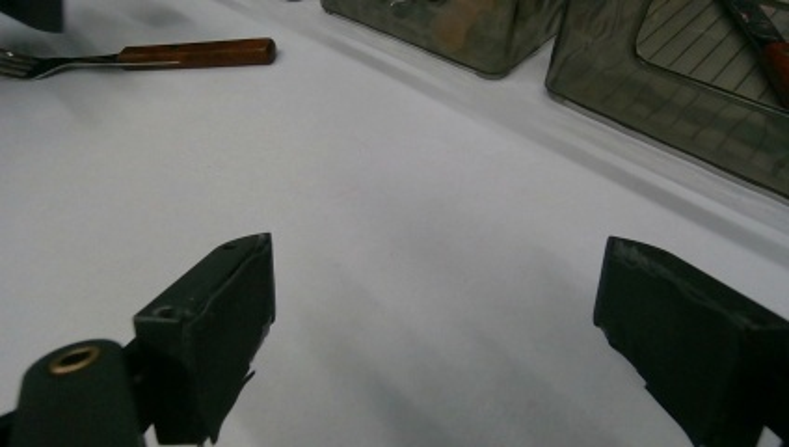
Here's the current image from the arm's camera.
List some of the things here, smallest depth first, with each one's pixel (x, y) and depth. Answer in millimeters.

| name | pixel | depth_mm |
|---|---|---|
| gray transparent plastic tray | [600, 64] | 169 |
| gray transparent plastic tray | [490, 38] | 196 |
| fork with wooden handle | [261, 51] | 233 |

